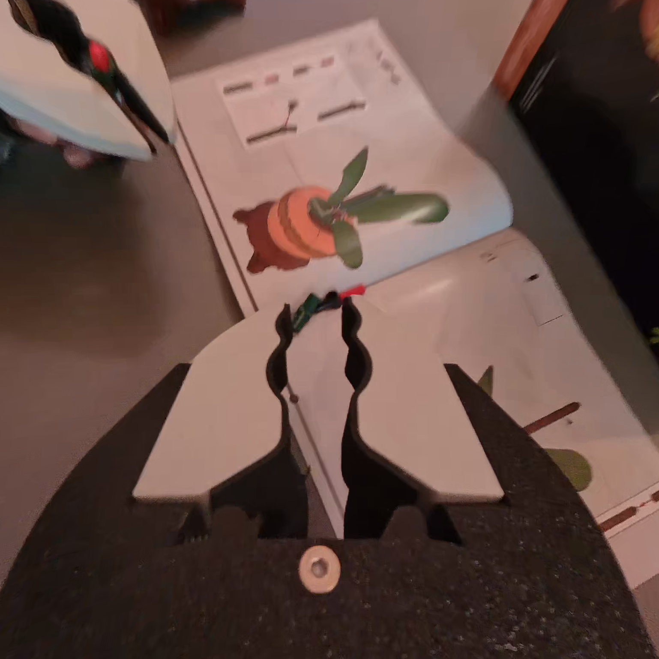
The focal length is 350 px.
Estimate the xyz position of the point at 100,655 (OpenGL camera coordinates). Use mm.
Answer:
(-28, -39, -41)

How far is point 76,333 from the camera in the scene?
0.195 meters

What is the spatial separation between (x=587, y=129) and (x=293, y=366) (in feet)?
0.708

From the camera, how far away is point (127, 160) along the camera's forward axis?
0.747ft

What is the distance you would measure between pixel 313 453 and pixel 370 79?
0.858 feet

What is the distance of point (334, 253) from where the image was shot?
205 mm

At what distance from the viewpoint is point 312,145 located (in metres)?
0.236

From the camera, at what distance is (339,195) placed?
0.221 metres

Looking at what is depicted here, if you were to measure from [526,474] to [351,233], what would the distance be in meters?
0.168

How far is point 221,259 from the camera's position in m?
0.208

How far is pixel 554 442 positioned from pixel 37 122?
27.3cm

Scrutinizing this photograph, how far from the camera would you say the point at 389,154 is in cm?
23.4

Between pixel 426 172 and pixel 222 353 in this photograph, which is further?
pixel 426 172

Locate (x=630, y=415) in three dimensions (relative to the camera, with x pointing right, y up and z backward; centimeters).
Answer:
(16.7, -4.8, -19.6)

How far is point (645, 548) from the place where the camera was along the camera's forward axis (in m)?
0.178

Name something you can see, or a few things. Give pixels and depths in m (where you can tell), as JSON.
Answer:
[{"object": "black-and-red pin", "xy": [345, 293]}, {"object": "open instruction booklet", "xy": [360, 169], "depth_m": 0.230}]

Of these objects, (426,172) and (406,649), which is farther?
(426,172)

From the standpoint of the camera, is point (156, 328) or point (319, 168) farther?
point (319, 168)
